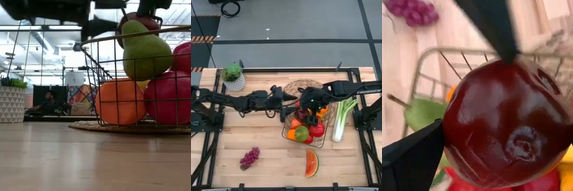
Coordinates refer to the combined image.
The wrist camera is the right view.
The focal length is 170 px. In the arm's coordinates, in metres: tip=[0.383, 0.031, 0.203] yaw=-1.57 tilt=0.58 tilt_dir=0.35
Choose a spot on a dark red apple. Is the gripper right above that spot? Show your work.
Dark red apple: pixel (507, 125)
Going straight down, the gripper lands at: (511, 125)
Gap right in the picture ≈ 0.003 m
Gap up in the picture ≈ -0.001 m
Picture right, in the arm's axes = (cos(yaw), sin(yaw)) = (cos(-1.57), sin(-1.57)) = (0.001, -1.000)
Picture up, in the arm's axes = (-sin(yaw), cos(yaw)) = (1.000, 0.001)
Move = gap right × picture right + gap up × picture up = 0.003 × (0.001, -1.000) + (-0.001) × (1.000, 0.001) = (-0.001, -0.003) m
New position = tip + move = (0.383, 0.031) + (-0.001, -0.003) = (0.382, 0.028) m
Distance to move = √((-0.001)² + (-0.003)²) = 0.003 m
Lined up (within 0.02 m)? 0.003 < 0.02, so yes
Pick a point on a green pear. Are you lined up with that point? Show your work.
Green pear: pixel (423, 114)
Going straight down, the gripper lands at: (511, 125)
Gap right in the picture ≈ -0.089 m
Gap up in the picture ≈ 0.010 m
Picture right, in the arm's axes = (cos(yaw), sin(yaw)) = (cos(-1.57), sin(-1.57)) = (0.001, -1.000)
Picture up, in the arm's axes = (-sin(yaw), cos(yaw)) = (1.000, 0.001)
Move = gap right × picture right + gap up × picture up = -0.089 × (0.001, -1.000) + 0.010 × (1.000, 0.001) = (0.010, 0.089) m
New position = tip + move = (0.383, 0.031) + (0.010, 0.089) = (0.393, 0.120) m
Distance to move = √(0.010² + 0.089²) = 0.090 m
Lined up (within 0.02 m)? 0.090 ≥ 0.02, so no
